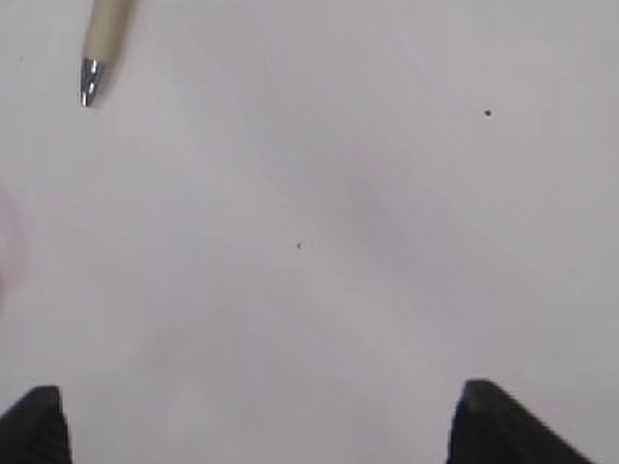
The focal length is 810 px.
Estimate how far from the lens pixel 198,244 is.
roughly 0.289 m
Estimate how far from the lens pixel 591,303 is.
roughly 0.292 m
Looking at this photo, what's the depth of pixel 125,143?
roughly 0.286 m
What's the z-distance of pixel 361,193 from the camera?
roughly 0.288 m
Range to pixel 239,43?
roughly 0.283 m
